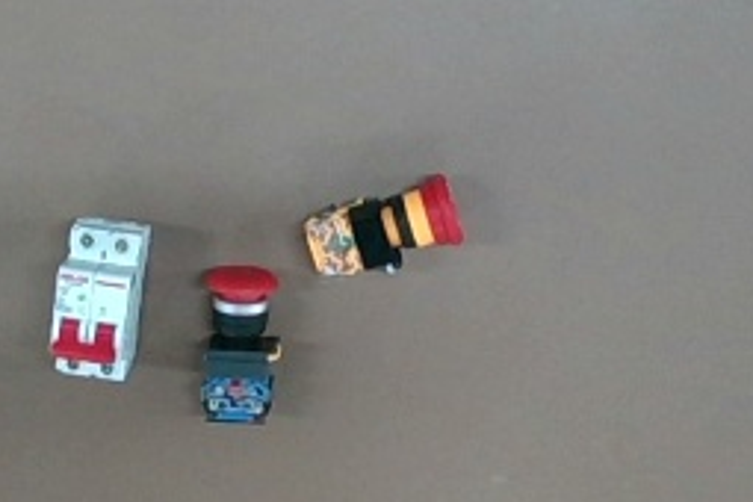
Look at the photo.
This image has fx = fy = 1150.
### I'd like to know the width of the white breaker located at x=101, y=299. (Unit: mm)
41 millimeters

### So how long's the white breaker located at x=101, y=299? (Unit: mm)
79 millimeters

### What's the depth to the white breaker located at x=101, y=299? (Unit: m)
0.555 meters

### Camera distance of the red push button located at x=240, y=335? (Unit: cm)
59.5 centimeters

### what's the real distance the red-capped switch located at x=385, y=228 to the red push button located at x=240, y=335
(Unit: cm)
9.4 centimeters

